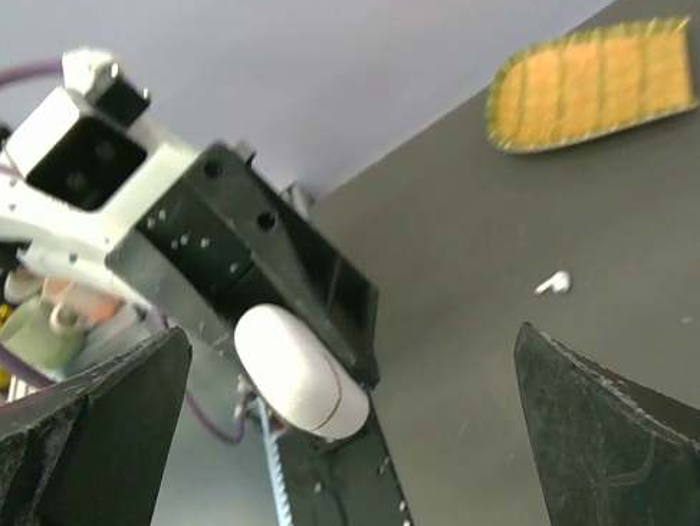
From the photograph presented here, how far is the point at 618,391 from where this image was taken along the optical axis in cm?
9.9

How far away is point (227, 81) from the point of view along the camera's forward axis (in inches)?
27.40

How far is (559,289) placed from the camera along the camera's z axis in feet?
1.717

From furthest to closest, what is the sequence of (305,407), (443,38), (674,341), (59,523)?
(443,38) > (674,341) > (305,407) > (59,523)

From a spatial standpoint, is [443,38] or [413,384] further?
[443,38]

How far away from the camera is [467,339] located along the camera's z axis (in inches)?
21.75

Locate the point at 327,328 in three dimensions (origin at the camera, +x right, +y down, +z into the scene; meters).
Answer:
(-0.008, 0.024, 0.206)

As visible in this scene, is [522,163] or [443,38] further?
[443,38]

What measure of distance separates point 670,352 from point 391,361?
259 mm

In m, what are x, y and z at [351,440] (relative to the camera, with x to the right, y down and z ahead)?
(0.002, 0.176, 0.558)

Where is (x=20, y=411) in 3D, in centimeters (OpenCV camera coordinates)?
(-5.3, 2.4, 9.1)

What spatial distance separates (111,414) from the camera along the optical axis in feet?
0.339

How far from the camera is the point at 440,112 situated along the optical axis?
2.631 ft

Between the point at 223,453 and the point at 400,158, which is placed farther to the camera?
the point at 400,158

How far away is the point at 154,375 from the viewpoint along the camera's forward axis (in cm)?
12.5

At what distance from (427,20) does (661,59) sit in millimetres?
278

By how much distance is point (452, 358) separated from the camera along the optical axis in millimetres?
551

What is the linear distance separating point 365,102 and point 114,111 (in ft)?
1.832

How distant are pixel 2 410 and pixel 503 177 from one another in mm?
604

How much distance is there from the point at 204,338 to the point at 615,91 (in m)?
0.552

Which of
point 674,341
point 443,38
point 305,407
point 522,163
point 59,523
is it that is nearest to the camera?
point 59,523

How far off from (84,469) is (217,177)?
16.4 cm

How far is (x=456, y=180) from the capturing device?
0.672 meters
